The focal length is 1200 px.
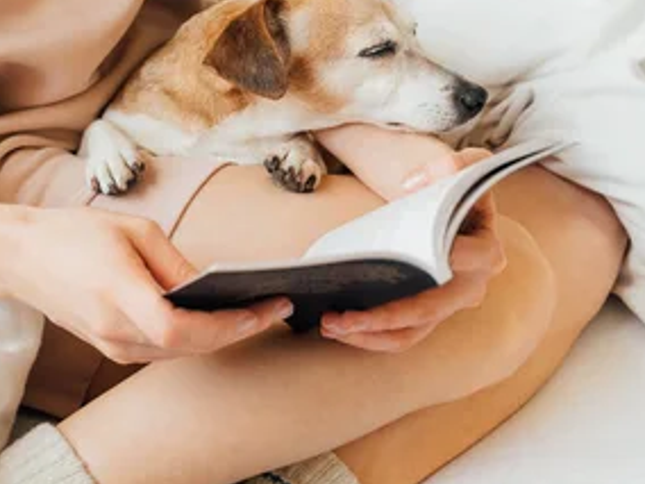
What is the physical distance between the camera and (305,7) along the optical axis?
1279 millimetres

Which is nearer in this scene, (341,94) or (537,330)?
(537,330)

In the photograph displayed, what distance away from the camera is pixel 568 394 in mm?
1195

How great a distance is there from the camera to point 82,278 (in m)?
0.87

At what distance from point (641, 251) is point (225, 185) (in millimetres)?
442

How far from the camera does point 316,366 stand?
0.99 meters

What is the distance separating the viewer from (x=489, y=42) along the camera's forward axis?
1.36 metres

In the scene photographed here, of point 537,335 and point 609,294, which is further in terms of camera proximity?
point 609,294

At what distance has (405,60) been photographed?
133 cm

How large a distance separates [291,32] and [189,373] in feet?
1.46

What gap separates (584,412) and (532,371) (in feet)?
0.20

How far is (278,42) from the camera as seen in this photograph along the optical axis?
49.2 inches

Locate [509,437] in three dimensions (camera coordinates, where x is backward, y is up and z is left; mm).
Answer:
(-1142, -182, -174)

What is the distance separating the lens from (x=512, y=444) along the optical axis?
1.13 m

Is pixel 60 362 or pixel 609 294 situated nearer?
pixel 60 362

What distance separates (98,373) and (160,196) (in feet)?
0.57

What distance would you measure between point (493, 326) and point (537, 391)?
0.19 metres

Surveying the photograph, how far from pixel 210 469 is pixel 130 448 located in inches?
2.6

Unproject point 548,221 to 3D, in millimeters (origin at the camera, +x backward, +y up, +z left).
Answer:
(-1238, 21, -230)

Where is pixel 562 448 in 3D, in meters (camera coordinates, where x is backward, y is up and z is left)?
(-1.12, -0.19, -0.22)

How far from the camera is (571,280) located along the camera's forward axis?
1.21 metres
